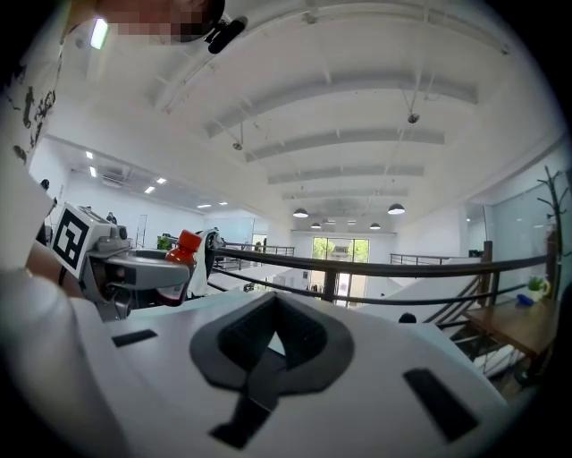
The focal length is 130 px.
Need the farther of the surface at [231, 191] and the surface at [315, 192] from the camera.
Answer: The surface at [315, 192].
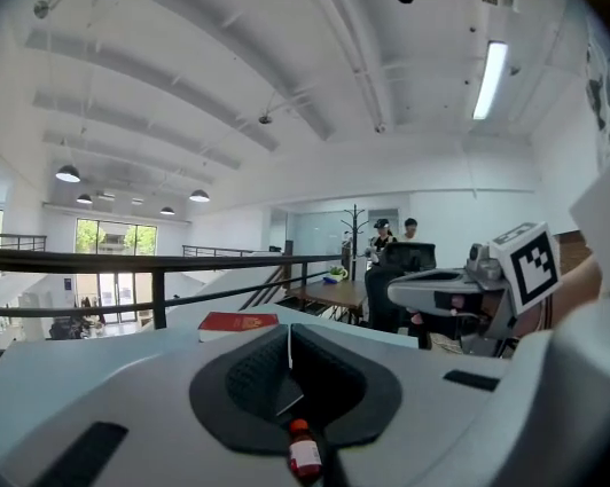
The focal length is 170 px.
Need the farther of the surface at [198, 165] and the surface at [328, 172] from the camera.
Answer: The surface at [198, 165].
